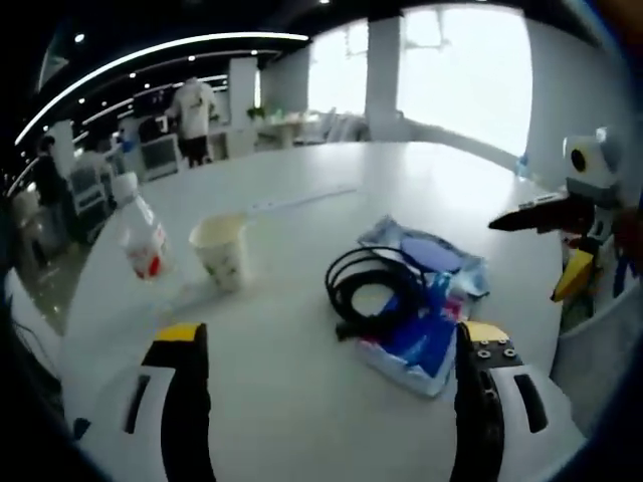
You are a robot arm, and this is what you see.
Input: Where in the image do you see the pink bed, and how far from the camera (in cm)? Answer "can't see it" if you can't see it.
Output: can't see it
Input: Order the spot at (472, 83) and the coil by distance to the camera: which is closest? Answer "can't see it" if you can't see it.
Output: The coil.
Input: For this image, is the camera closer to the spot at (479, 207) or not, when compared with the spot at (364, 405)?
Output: No.
